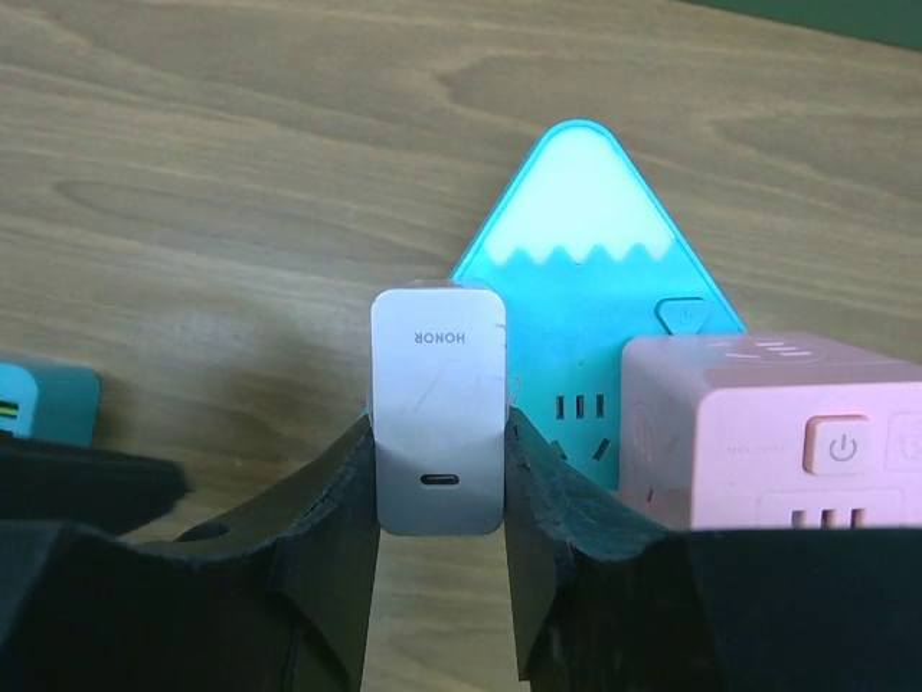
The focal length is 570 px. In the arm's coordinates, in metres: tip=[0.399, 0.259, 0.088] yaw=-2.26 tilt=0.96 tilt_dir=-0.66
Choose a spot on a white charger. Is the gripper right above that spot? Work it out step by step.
White charger: at (437, 392)
Spot straight below the gripper: (443, 423)
Offset right in the image ≈ 0.001 m
Offset up in the image ≈ 0.008 m
Image right, in the arm's axes = (cos(yaw), sin(yaw)) = (cos(-2.26), sin(-2.26)) = (-0.636, -0.772)
Image up, in the arm's axes = (-sin(yaw), cos(yaw)) = (0.772, -0.636)
Move = offset right × image right + offset up × image up = 0.001 × (-0.636, -0.772) + 0.008 × (0.772, -0.636) = (0.006, -0.006) m
New position = tip + move = (0.399, 0.259) + (0.006, -0.006) = (0.405, 0.253) m
Length of the move = √(0.006² + (-0.006)²) = 0.008 m
Lined up (within 0.02 m)? 0.008 < 0.02, so yes
